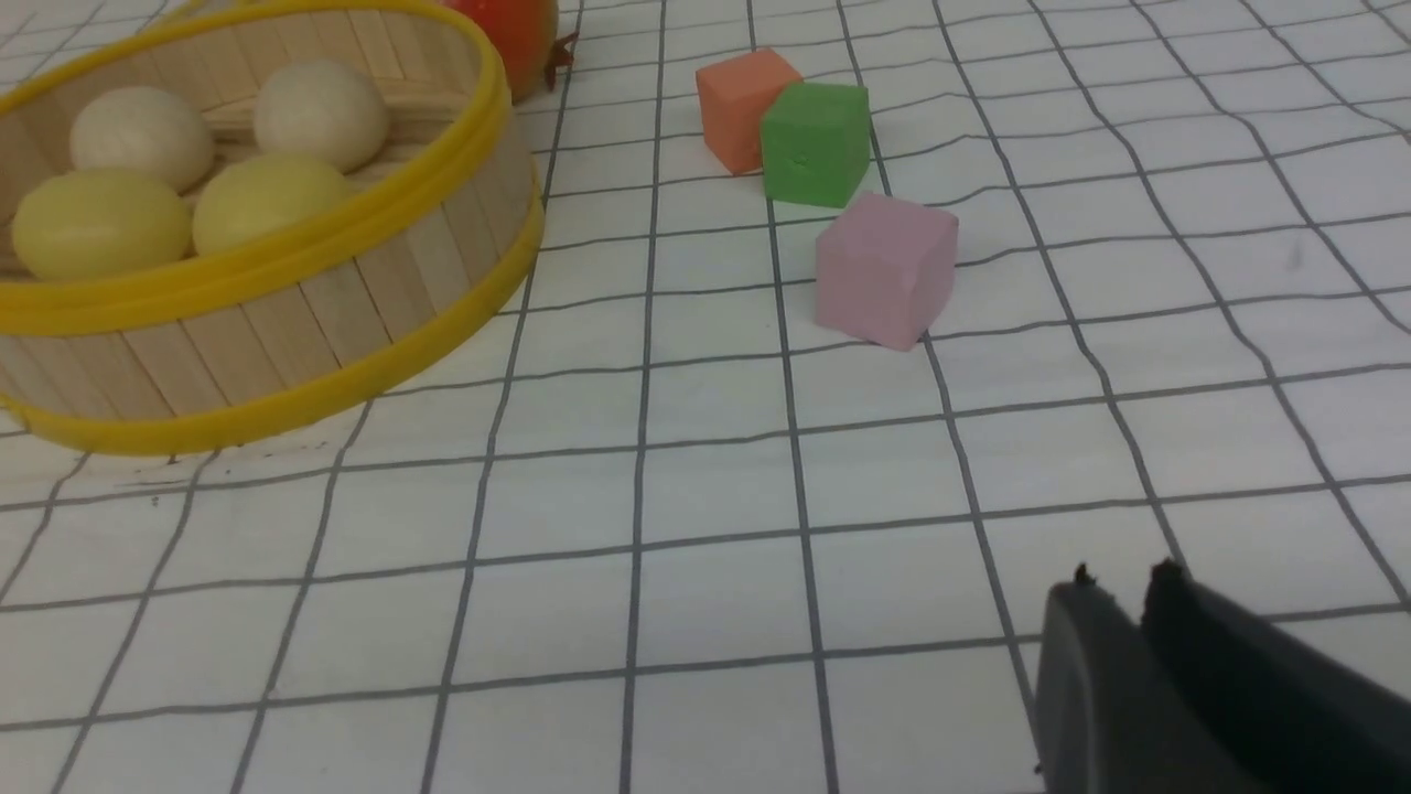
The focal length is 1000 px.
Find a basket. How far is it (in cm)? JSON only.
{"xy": [189, 356], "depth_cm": 31.1}
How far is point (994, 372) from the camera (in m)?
0.318
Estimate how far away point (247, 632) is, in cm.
28.4
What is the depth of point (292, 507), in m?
0.316
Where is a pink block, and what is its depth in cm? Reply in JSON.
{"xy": [889, 240], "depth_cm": 31.9}
